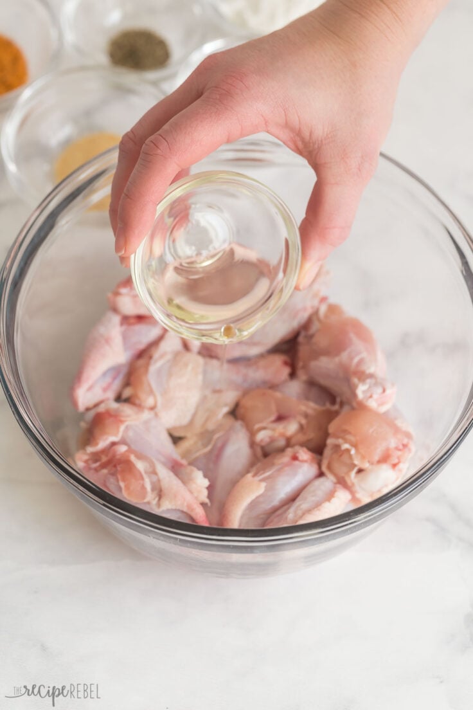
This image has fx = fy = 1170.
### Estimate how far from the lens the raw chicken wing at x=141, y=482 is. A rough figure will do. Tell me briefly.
54 centimeters.

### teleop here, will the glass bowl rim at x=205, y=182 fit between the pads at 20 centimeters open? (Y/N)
Y

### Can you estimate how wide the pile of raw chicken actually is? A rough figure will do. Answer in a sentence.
It measures about 17 centimeters.

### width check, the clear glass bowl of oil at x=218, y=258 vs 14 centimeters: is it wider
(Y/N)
N

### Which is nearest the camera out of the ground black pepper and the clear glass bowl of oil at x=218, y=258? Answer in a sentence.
That's the clear glass bowl of oil.

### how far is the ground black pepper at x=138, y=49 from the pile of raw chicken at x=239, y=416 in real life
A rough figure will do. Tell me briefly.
Straight line: 26 centimeters.

